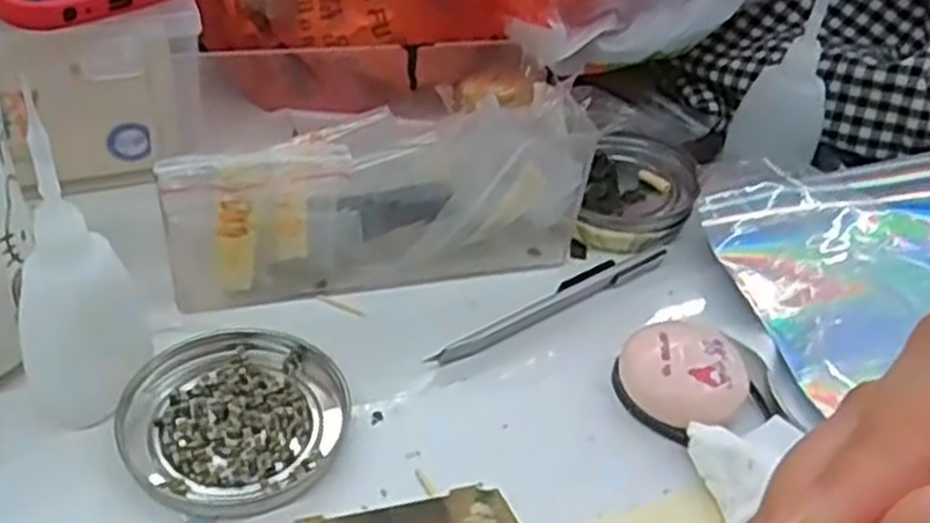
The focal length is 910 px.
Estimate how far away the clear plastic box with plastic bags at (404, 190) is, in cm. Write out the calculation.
Edges: (163, 227), (591, 159)
Real size ≈ 18.6 cm
Size in pixels = √((591 − 163)² + (227 − 159)²) = 433 px
Depth = focal length × real size ÷ size in pixels = 910 × 18.6 ÷ 433 = 39.1 cm
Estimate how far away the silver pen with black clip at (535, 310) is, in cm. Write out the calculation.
Edges: (426, 361), (667, 246)
Real size ≈ 11.6 cm
Size in pixels = √((667 − 426)² + (361 − 246)²) = 267 px
Depth = focal length × real size ÷ size in pixels = 910 × 11.6 ÷ 267 = 39.5 cm
